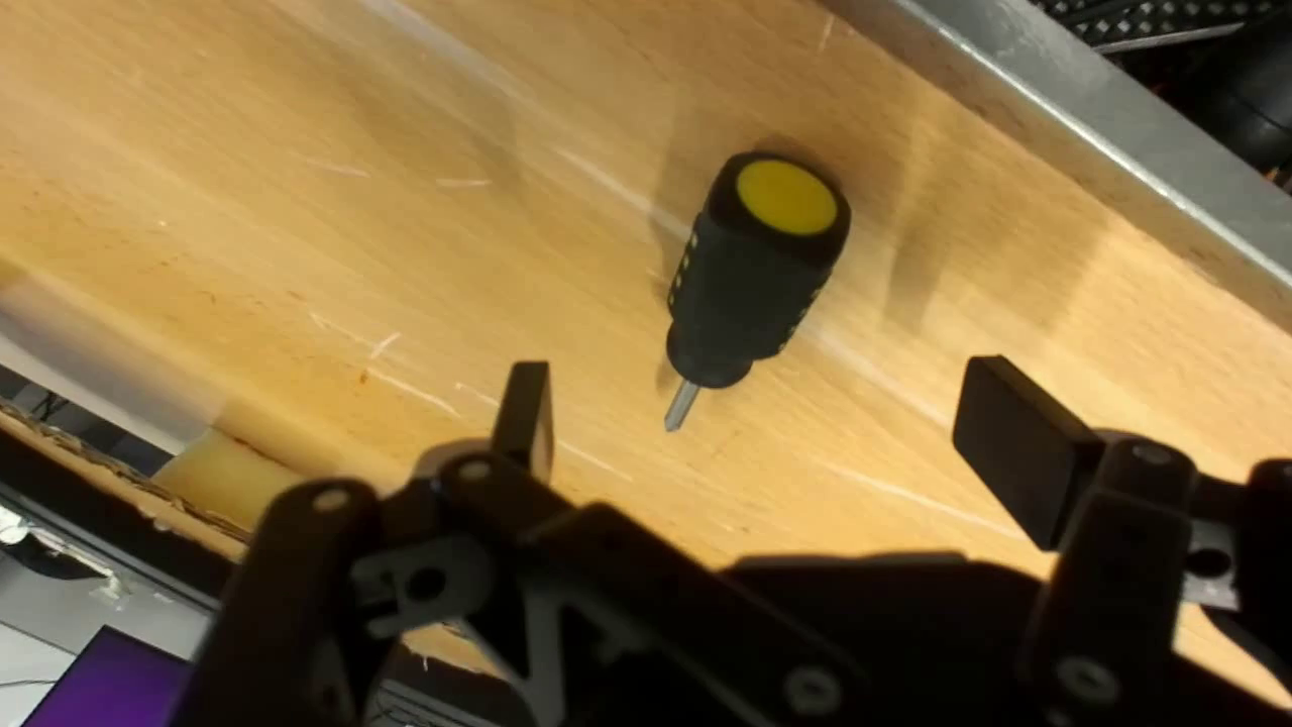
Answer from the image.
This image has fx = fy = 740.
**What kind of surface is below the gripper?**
a scratched wooden surface

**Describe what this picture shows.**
A stubby black screwdriver with a yellow end cap lies on a scratched wooden surface between the open jaws of a black gripper.

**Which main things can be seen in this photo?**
stubby screwdriver, black gripper, wooden surface, metal edge

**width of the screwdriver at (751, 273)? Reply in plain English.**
Close to 2.9 cm.

